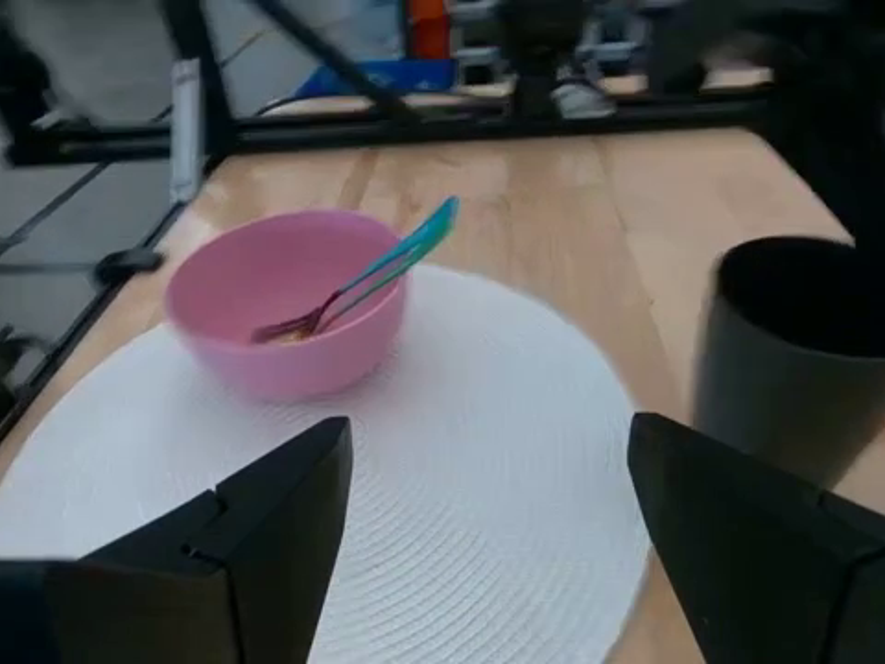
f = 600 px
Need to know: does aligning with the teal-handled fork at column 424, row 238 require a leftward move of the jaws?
yes
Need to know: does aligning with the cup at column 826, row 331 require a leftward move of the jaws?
no
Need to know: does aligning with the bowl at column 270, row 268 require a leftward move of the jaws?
yes
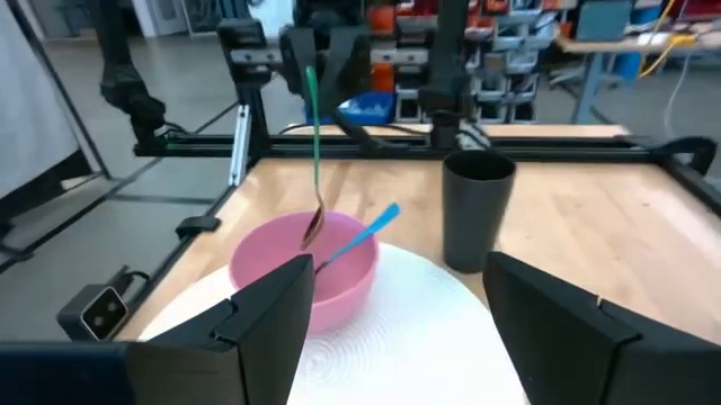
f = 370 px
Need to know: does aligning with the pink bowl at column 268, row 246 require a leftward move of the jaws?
yes
